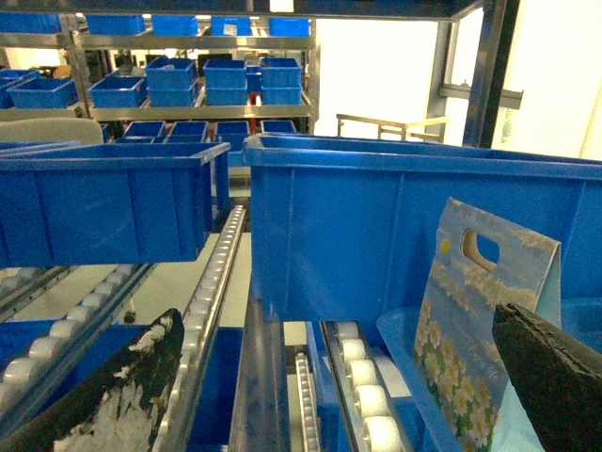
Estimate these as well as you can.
The surface at [139, 410] has a depth from the camera of 0.078 metres.
Comparing the surface at [55, 408] with the surface at [415, 359], the object at greater depth is the surface at [415, 359].
Measured point to point, the surface at [259, 325] and the surface at [415, 359] are 0.153 metres apart.
